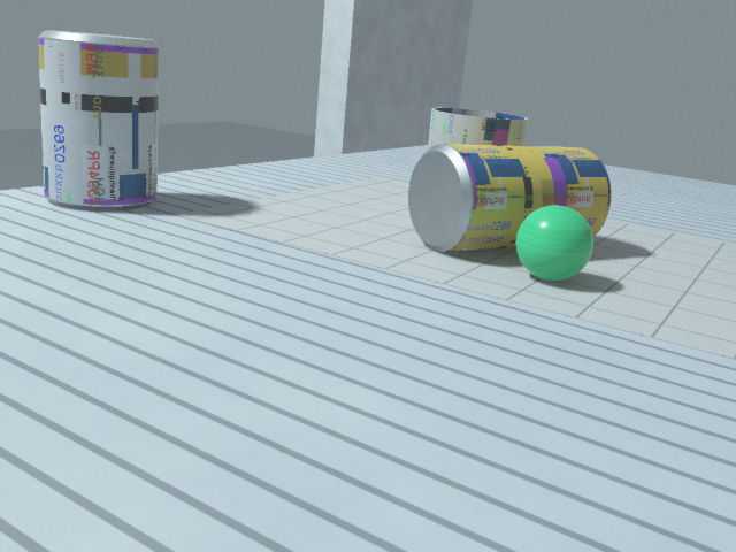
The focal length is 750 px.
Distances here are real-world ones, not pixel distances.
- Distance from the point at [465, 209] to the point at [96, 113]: 23.8 centimeters
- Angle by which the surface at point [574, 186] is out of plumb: 23°
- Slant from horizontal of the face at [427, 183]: 90°
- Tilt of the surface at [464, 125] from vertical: 1°
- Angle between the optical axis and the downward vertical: 73°
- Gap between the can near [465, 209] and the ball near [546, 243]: 1.5 centimeters
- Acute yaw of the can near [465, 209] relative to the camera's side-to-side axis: 29°
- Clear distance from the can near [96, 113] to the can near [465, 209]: 17.5 centimeters
